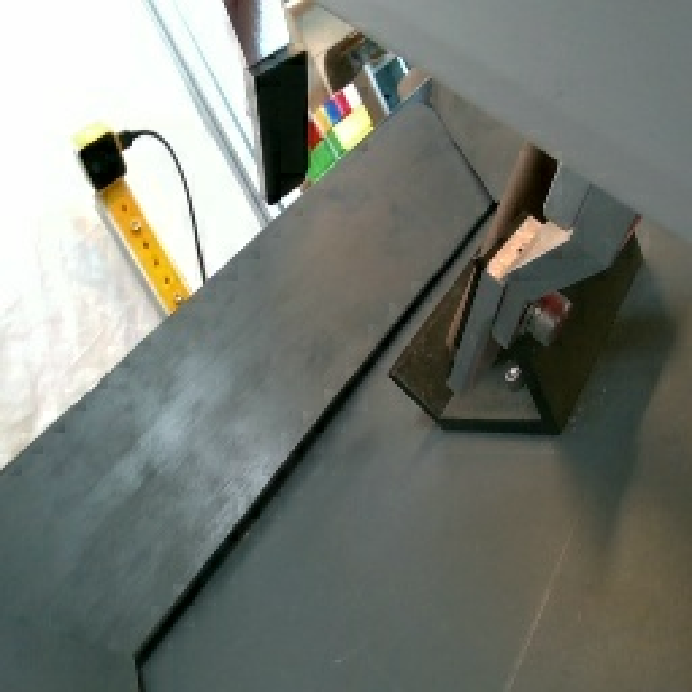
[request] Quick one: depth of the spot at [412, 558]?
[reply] Its depth is about 206mm.
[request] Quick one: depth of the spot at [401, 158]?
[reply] Its depth is about 582mm.
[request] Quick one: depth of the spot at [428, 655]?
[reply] Its depth is about 163mm.
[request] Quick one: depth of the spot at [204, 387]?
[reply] Its depth is about 413mm.
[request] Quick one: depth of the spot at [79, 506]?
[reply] Its depth is about 359mm.
